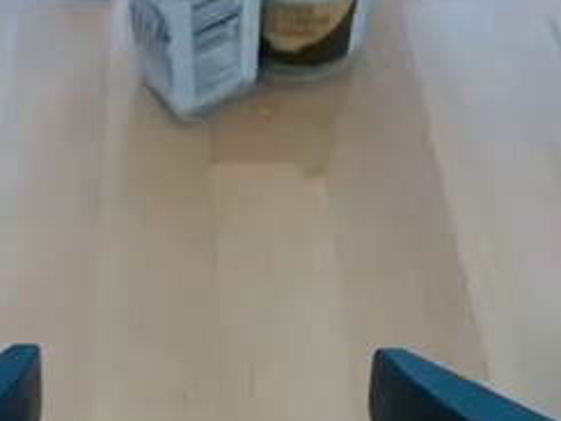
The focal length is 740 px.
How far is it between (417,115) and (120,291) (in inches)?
6.04

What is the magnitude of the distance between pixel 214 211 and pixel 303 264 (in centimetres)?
4.3

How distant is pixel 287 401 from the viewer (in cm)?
26.4

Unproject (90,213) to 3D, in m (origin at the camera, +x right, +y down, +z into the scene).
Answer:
(-0.080, 0.001, 0.303)

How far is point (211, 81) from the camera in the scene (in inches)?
12.51

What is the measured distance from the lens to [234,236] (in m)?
0.302

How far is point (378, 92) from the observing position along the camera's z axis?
35.2cm

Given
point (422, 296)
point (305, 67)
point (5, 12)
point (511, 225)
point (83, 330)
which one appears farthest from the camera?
point (5, 12)

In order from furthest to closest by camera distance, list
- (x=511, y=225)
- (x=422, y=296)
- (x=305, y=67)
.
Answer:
(x=305, y=67) > (x=511, y=225) > (x=422, y=296)

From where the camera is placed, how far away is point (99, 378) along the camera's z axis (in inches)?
10.34

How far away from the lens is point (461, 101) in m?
0.351

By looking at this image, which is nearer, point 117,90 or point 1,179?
point 1,179

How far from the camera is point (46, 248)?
11.50 inches

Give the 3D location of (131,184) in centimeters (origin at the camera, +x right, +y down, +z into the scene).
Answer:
(-6.4, -1.1, 31.3)

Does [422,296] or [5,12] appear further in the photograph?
[5,12]

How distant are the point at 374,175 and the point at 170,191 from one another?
0.280 feet

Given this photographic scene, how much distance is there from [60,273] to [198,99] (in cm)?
9.6

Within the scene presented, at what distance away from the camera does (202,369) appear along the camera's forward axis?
0.269 m

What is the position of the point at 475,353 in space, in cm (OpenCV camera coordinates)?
(6.8, 5.2, 28.1)

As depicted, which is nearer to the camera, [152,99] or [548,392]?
[548,392]

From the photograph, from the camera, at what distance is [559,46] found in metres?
0.374

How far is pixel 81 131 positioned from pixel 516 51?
0.204 meters

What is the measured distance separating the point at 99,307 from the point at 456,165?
6.30 inches
